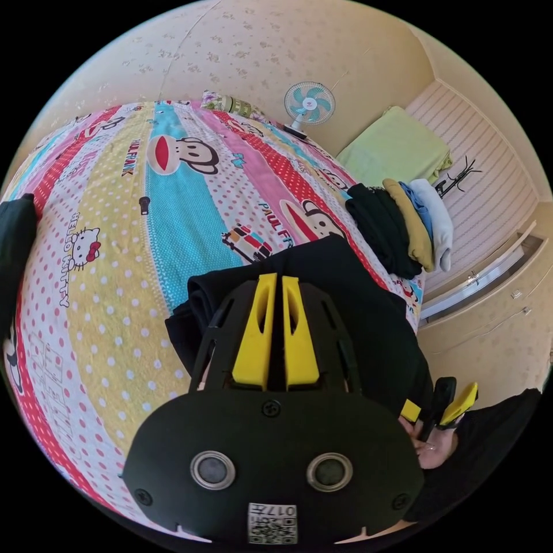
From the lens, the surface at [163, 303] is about 5.7 inches away.
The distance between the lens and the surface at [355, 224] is 20.5 inches.
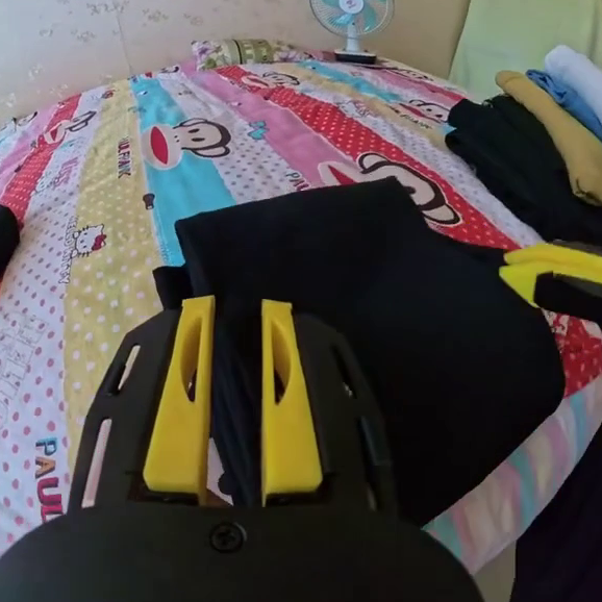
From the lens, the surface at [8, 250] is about 11.3 inches away.
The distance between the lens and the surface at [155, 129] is 21.6 inches.
